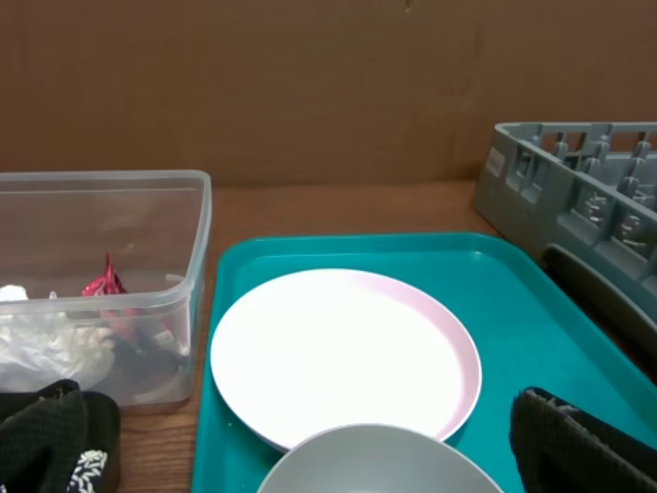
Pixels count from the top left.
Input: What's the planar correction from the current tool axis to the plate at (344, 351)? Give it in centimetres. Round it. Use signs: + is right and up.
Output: (3, -14)
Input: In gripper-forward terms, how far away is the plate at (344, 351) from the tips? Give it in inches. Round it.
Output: 8
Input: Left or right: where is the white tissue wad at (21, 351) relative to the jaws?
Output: left
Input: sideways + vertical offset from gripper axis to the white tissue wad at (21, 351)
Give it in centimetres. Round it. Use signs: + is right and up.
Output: (-15, -9)
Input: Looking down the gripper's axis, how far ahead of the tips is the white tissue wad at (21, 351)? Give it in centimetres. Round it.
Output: 12
